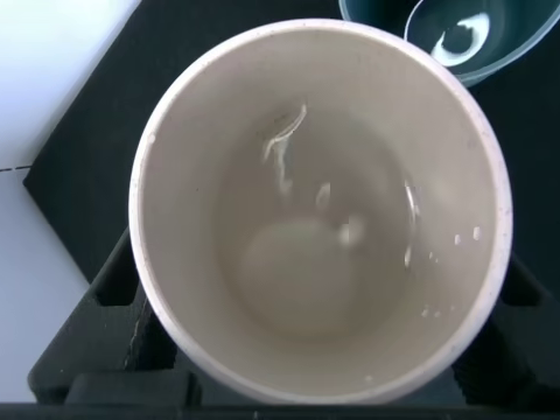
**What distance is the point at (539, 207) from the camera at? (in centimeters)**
Roughly 20.6 centimeters.

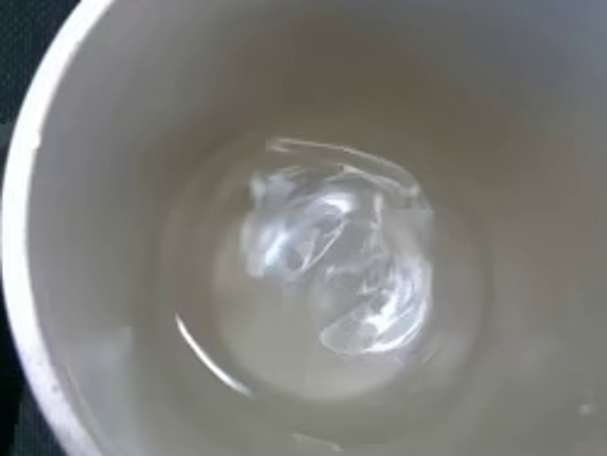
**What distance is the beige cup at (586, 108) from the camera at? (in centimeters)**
Roughly 9.9 centimeters.

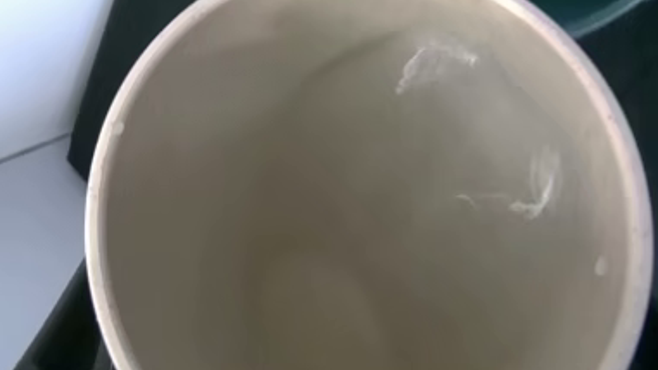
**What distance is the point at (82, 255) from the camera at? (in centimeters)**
Roughly 42.7 centimeters.

